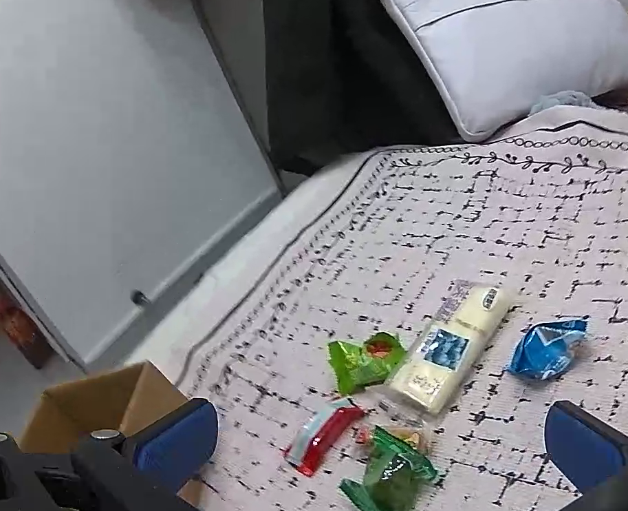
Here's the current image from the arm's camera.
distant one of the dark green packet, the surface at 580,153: surface at 580,153
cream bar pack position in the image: 455,349
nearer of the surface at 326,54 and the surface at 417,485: surface at 417,485
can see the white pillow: Yes
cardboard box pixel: 90,411
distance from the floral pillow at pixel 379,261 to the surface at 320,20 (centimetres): Not found
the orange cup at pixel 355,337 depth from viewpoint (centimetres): Orange cup not visible
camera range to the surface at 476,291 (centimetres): 38.0
